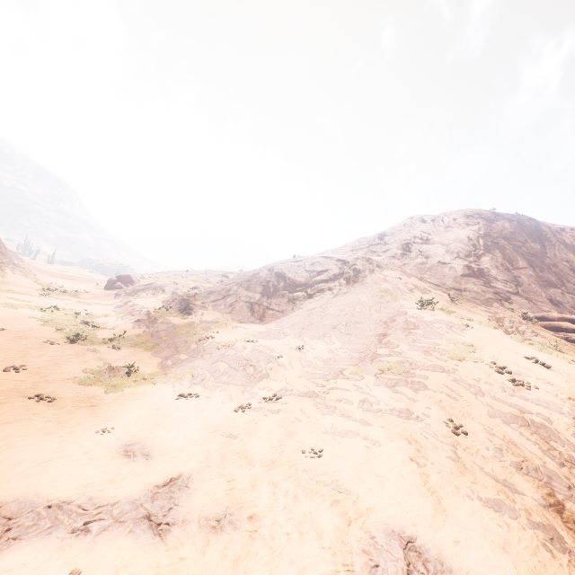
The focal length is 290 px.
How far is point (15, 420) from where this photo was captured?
7.49m

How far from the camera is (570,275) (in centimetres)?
3322

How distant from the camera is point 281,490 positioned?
523cm

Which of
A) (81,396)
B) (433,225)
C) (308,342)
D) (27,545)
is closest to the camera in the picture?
(27,545)

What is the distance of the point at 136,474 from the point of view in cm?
573

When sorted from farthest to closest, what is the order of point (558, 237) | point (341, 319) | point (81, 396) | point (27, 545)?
point (558, 237) → point (341, 319) → point (81, 396) → point (27, 545)

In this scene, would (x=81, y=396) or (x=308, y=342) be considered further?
(x=308, y=342)

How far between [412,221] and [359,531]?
3802 centimetres

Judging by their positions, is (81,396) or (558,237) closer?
(81,396)

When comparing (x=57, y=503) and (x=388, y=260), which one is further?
(x=388, y=260)

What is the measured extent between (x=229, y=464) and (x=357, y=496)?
2613mm

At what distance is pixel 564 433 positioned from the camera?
7141mm

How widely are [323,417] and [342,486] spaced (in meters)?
2.48

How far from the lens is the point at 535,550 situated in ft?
14.6

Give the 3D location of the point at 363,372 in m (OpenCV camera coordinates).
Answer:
(2.81, 3.15, 10.66)

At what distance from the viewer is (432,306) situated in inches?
662

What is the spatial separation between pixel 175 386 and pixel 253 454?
21.2 ft

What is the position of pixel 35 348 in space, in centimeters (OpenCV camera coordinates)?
(-1146, 276, 1308)

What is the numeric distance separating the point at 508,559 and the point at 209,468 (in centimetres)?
517

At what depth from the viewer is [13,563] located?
380cm

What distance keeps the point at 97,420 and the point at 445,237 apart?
113ft

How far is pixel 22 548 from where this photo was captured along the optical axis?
403cm

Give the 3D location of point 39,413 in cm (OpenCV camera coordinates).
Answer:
(-693, 353, 805)
